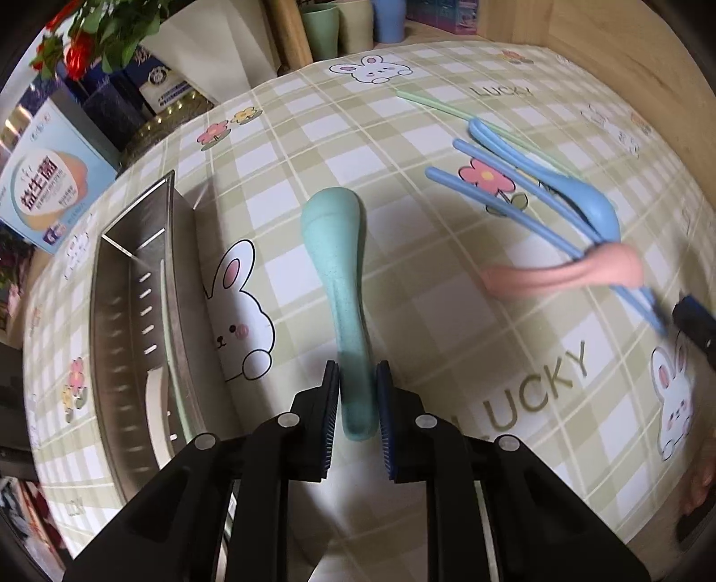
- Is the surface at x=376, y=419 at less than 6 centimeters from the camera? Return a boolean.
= False
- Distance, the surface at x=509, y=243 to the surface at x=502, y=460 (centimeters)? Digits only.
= 12.7
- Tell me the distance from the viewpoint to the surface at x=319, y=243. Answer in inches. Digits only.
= 6.0
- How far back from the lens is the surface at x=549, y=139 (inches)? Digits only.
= 6.8
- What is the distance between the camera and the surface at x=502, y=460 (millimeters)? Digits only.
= 57
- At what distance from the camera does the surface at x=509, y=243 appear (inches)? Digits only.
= 5.7
